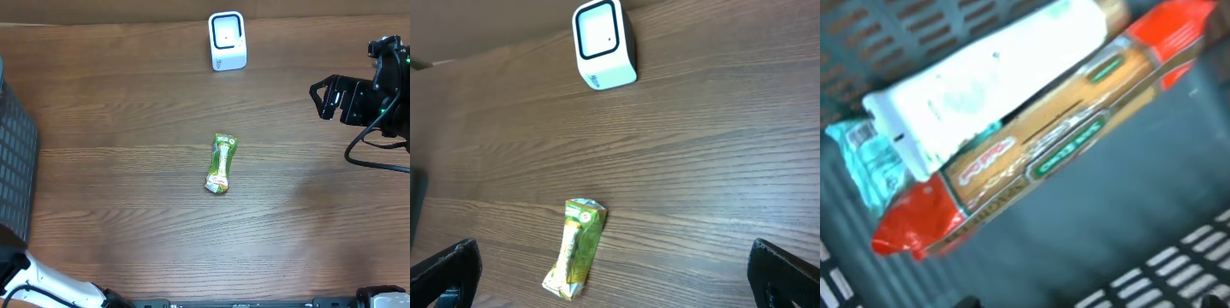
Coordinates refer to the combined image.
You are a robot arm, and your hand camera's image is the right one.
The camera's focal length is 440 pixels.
Along the camera's viewing axis, the red-ended bar located at <1040, 144> is 12.4 inches out.
Relative to the camera, the point at <999, 292> sits at a depth of 14.9 inches.
Along the camera's viewing axis, the point at <982, 219> is 12.8 inches out.
Out of the point at <1122, 262> and the point at <1093, 114>, closest to the camera is the point at <1093, 114>.
